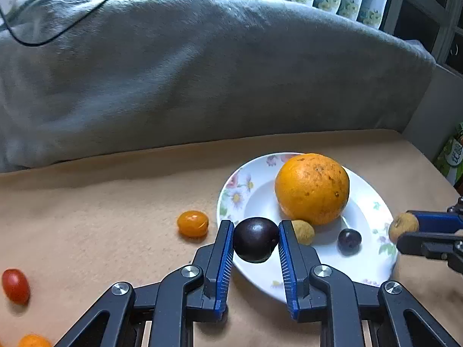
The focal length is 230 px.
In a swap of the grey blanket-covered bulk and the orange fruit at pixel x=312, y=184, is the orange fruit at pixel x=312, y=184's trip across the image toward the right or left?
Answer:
Left
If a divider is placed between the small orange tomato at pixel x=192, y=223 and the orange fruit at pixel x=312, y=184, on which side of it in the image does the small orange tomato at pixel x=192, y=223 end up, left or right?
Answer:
Left
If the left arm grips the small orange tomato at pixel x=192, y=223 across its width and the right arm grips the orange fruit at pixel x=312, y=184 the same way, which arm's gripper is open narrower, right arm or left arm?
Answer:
Left arm
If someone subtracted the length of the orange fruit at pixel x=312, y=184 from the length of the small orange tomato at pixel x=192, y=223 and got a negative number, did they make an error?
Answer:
No
